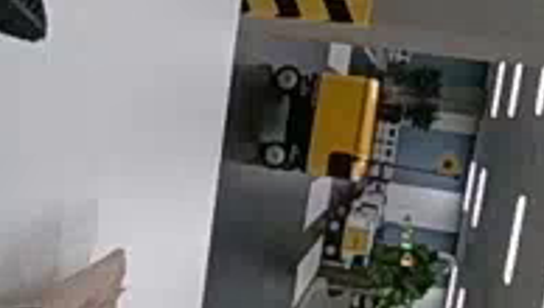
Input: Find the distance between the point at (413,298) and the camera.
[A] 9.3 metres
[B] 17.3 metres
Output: A
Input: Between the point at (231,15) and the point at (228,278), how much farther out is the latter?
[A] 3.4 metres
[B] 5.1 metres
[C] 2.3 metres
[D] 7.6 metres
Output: A
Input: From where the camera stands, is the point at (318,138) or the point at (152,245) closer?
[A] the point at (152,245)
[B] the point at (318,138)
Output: A
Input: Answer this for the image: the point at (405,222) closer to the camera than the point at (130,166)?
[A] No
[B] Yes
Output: A
